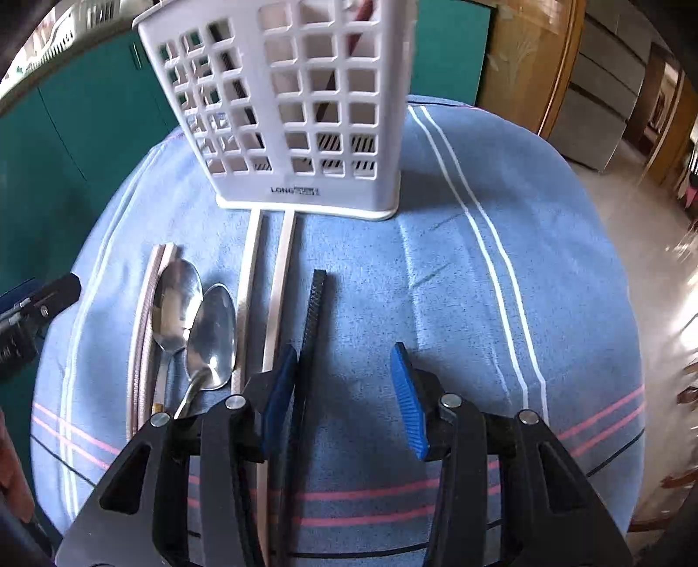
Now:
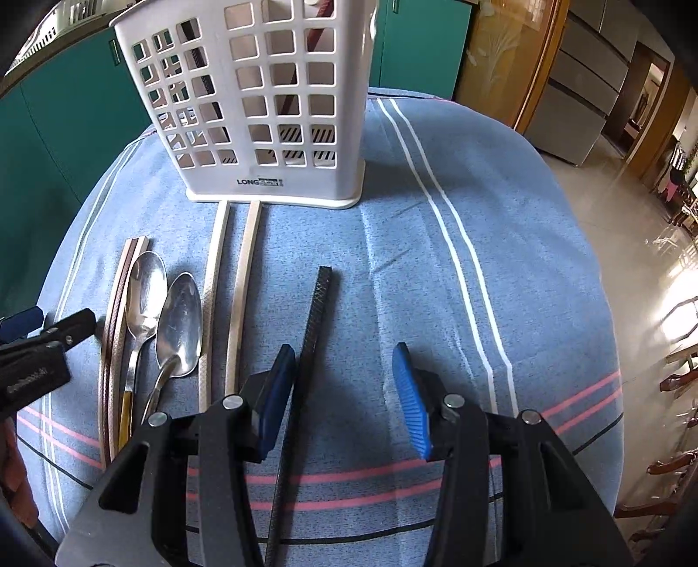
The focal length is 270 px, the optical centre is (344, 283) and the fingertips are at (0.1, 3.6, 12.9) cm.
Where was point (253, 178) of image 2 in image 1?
[288, 186]
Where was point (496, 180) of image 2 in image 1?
[528, 192]
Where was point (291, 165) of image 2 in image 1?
[328, 174]
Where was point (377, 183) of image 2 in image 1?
[413, 194]
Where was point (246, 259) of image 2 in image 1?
[282, 271]
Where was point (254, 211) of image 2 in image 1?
[289, 221]
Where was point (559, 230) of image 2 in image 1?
[590, 242]
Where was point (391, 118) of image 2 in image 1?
[424, 126]
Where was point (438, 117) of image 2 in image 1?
[470, 125]
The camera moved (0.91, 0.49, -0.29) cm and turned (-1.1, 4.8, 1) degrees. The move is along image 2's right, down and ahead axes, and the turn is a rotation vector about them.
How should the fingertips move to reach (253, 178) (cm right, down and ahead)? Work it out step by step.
In image 1: (288, 186)
Lens distortion: small
With the camera's turn undone = (288, 186) rotated by (1.1, -4.8, -1) degrees = (262, 179)
Shift in x = 262 − 253 = 9 px, too small to triangulate
Estimated depth ≈ 16.0 cm
Right of the camera ≈ -6.0 cm
Down from the camera ≈ -6.9 cm
From the fingertips = (right, down, depth) − fingertips = (-6.0, -6.9, 16.0) − (0.1, 3.6, 12.9) = (-6.1, -10.5, 3.1) cm
Between the fingers? no
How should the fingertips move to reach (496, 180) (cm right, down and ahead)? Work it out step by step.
In image 1: (528, 192)
Lens distortion: too large to triangulate
Estimated depth ≈ 19.8 cm
Right of the camera ≈ 13.3 cm
Down from the camera ≈ -9.1 cm
From the fingertips = (right, down, depth) − fingertips = (13.3, -9.1, 19.8) − (0.1, 3.6, 12.9) = (13.2, -12.7, 6.9) cm
Between the fingers? no
